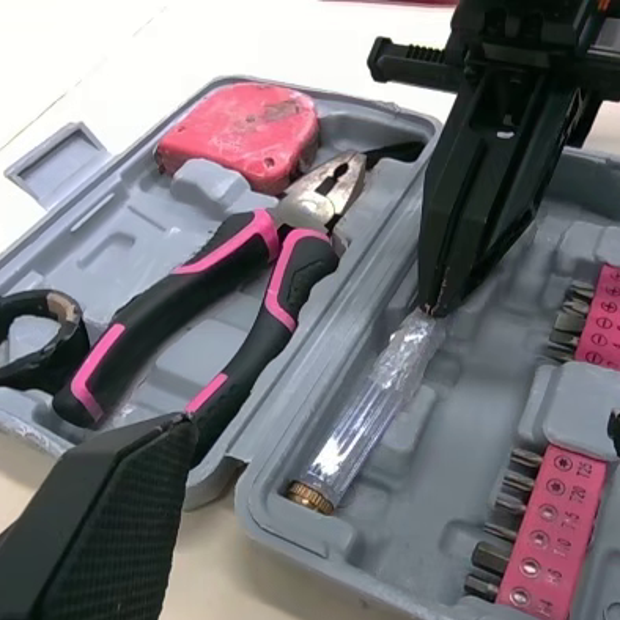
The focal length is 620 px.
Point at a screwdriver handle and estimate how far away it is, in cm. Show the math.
Pixel: (241, 247)
Endpoints: (58, 414), (269, 216)
Apparent size = √((269 − 58)² + (414 − 216)²) = 289 px
Actual size ≈ 10.0 cm
Depth = focal length × actual size ÷ apparent size = 620 × 10.0 ÷ 289 = 21.5 cm
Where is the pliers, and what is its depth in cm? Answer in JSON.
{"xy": [290, 235], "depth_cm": 22.4}
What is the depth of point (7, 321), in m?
0.213
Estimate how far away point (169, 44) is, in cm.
38.4
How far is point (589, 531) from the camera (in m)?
0.152
